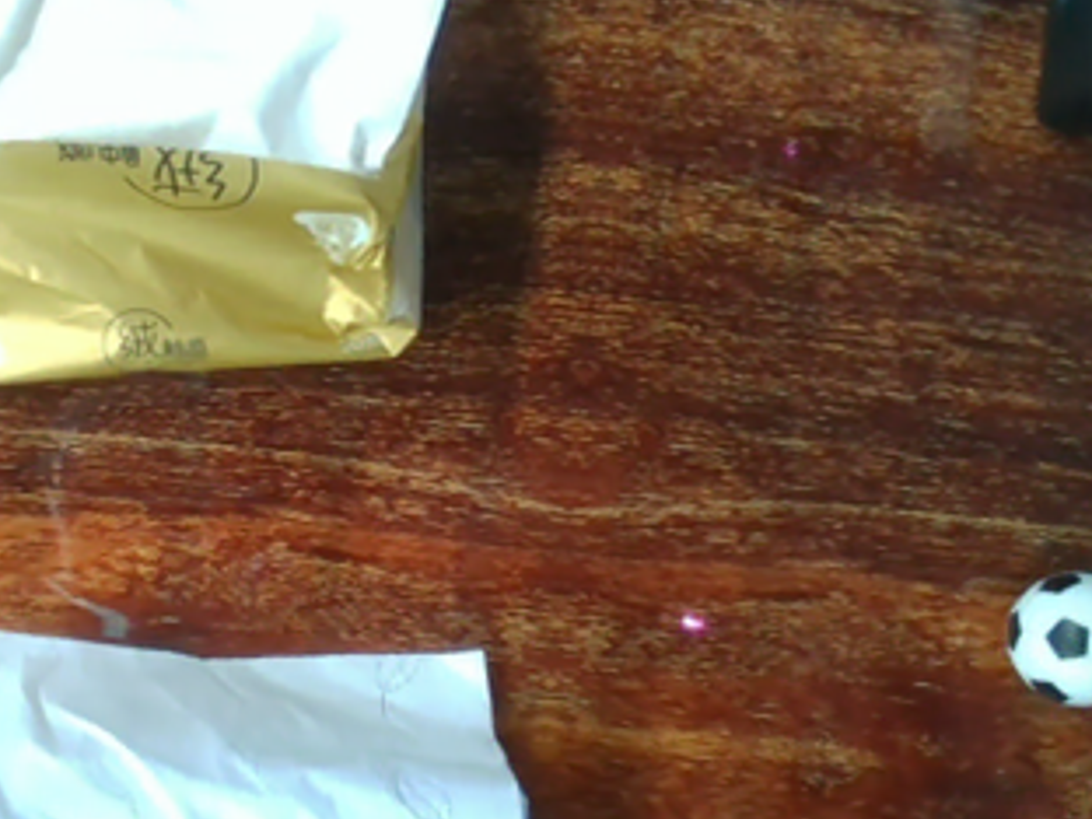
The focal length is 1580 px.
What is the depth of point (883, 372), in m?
0.44
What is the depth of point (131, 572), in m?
0.42
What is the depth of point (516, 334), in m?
0.43
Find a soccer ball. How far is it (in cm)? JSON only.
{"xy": [1079, 631], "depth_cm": 41.3}
